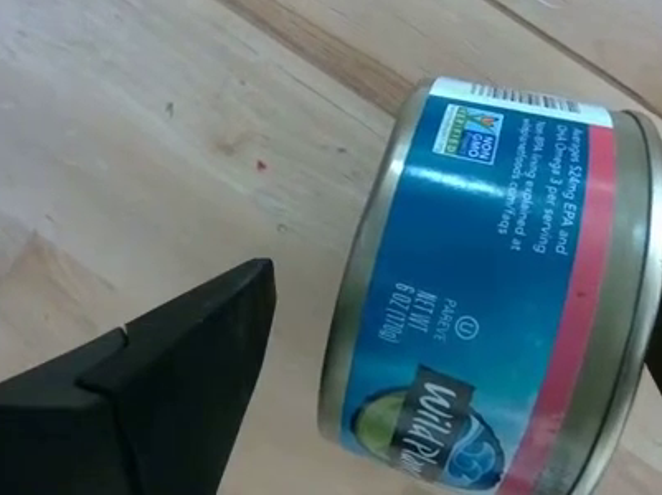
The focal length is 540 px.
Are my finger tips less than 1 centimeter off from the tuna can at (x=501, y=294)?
No.

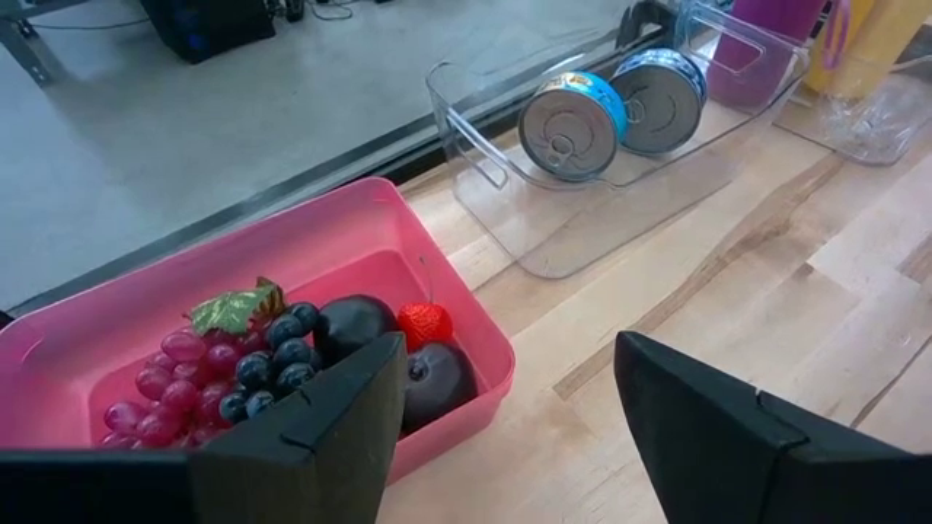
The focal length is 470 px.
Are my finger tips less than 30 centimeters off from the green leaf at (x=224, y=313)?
Yes.

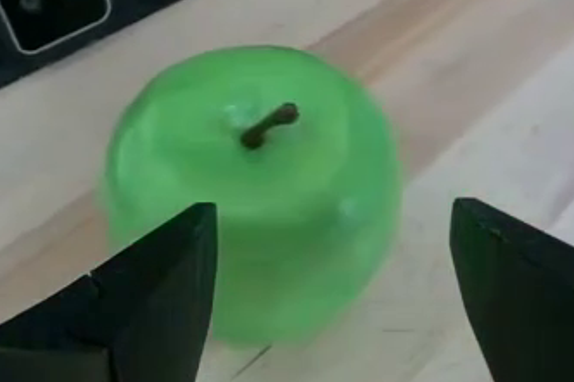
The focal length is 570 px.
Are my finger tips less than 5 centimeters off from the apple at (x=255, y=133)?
Yes.

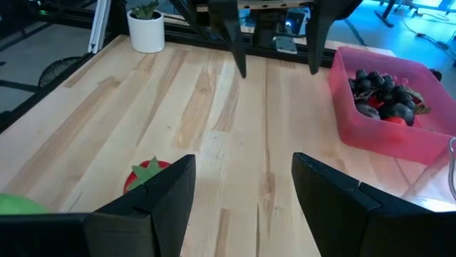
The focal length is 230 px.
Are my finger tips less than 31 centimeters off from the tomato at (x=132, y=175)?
Yes.

